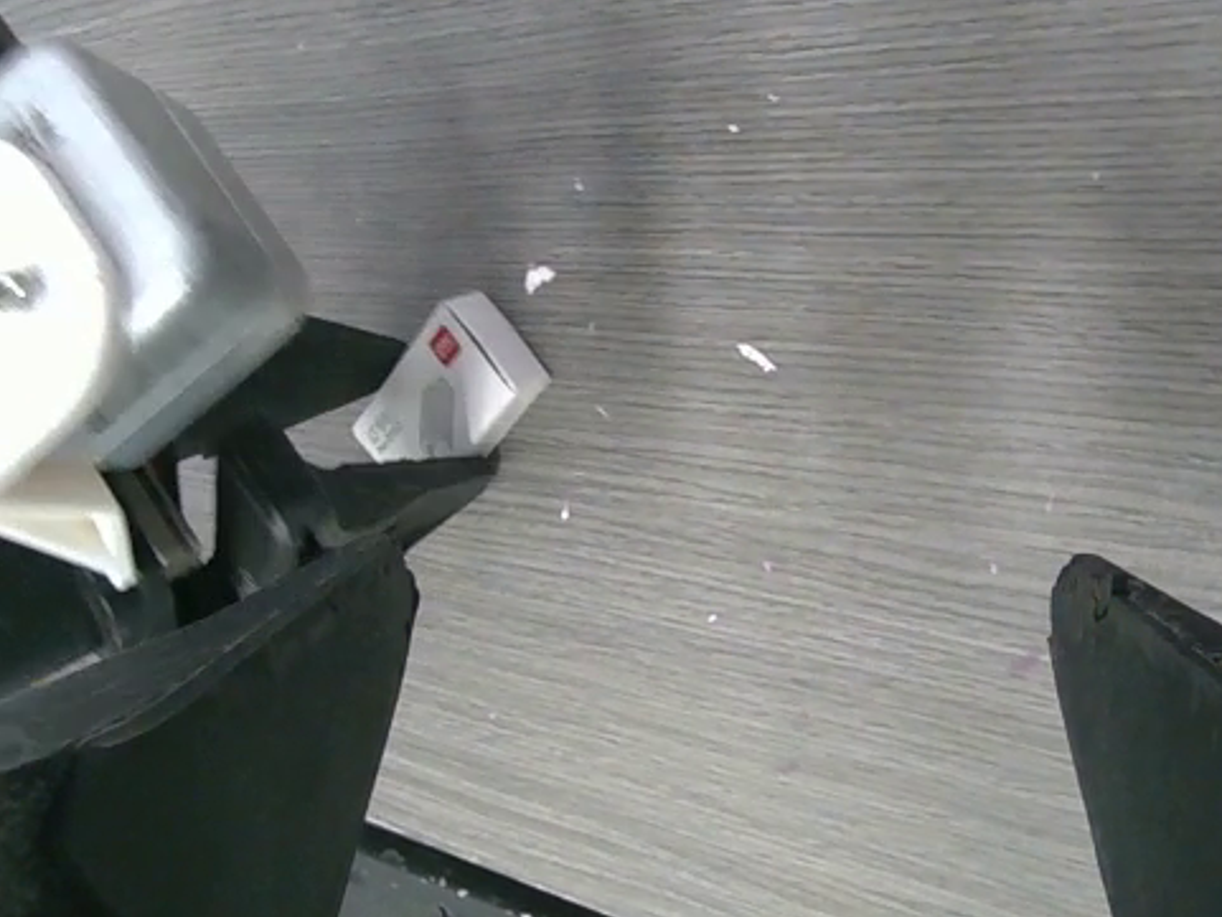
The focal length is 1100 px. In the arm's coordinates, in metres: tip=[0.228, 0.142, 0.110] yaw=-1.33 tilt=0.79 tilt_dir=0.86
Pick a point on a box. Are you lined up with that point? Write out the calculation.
Box: at (468, 382)
Going straight down, the gripper lands at: (969, 414)
Error right in the image ≈ -0.125 m
Error up in the image ≈ -0.004 m
Image right, in the arm's axes = (cos(yaw), sin(yaw)) = (cos(-1.33), sin(-1.33)) = (0.238, -0.971)
Image up, in the arm's axes = (-sin(yaw), cos(yaw)) = (0.971, 0.238)
Move = error right × image right + error up × image up = -0.125 × (0.238, -0.971) + (-0.004) × (0.971, 0.238) = (-0.034, 0.120) m
Target = tip + move = (0.228, 0.142) + (-0.034, 0.120) = (0.194, 0.262) m
Length of the move = √((-0.034)² + 0.120²) = 0.125 m
Lined up (within 0.02 m)? 0.125 ≥ 0.02, so no
